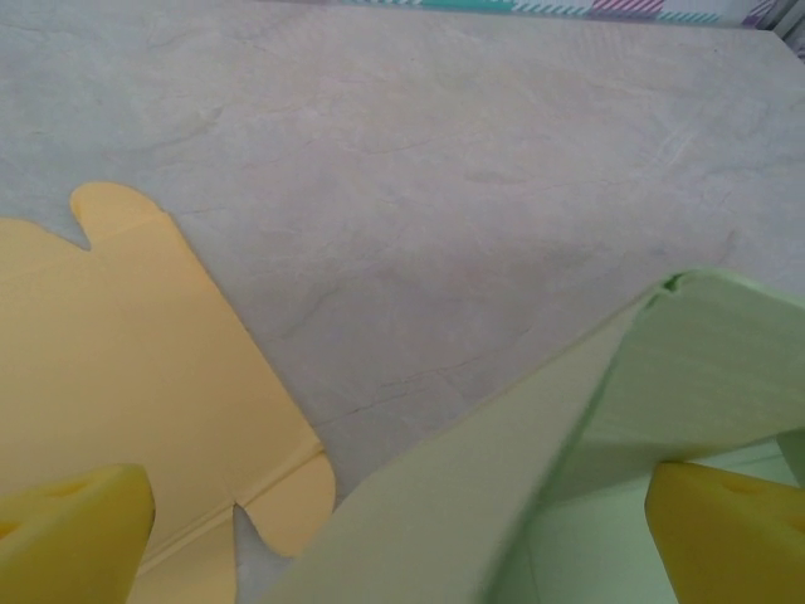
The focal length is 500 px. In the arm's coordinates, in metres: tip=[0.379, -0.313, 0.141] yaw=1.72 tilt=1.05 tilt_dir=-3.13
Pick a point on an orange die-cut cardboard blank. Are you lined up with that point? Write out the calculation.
Orange die-cut cardboard blank: pixel (130, 364)
Going straight down, the gripper lands at: (327, 559)
Offset right in the picture ≈ -0.089 m
Offset up in the picture ≈ 0.073 m
Picture right, in the arm's axes = (cos(yaw), sin(yaw)) = (cos(1.72), sin(1.72)) = (-0.149, 0.989)
Picture up, in the arm's axes = (-sin(yaw), cos(yaw)) = (-0.989, -0.149)
Move = offset right · picture right + offset up · picture up = -0.089 · (-0.149, 0.989) + 0.073 · (-0.989, -0.149) = (-0.059, -0.099) m
Target = tip + move = (0.379, -0.313) + (-0.059, -0.099) = (0.320, -0.412) m
Distance to move = √((-0.059)² + (-0.099)²) = 0.115 m
Lined up (within 0.02 m)? 0.115 ≥ 0.02, so no
